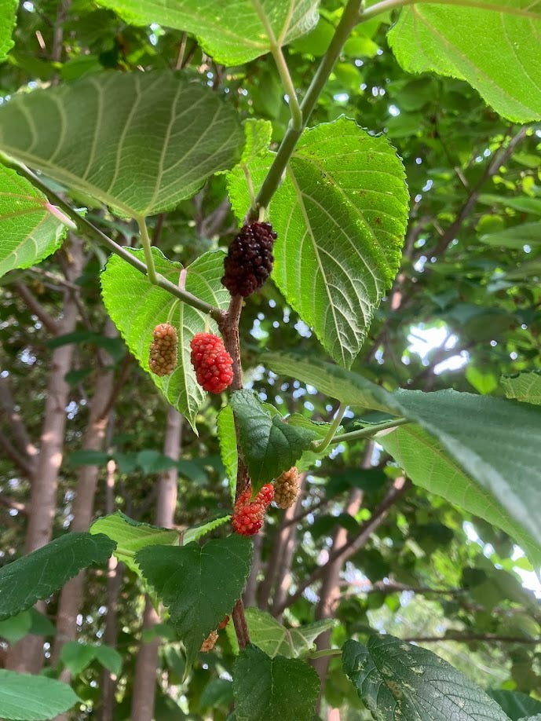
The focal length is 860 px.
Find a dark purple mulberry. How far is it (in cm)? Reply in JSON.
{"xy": [249, 259], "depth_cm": 26.8}
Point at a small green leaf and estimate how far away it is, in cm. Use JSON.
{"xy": [164, 308], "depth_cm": 31.4}
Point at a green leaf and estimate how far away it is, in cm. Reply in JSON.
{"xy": [335, 228], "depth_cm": 29.5}
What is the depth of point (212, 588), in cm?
26.7
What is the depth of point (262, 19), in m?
0.26
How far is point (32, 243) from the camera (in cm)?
30.2
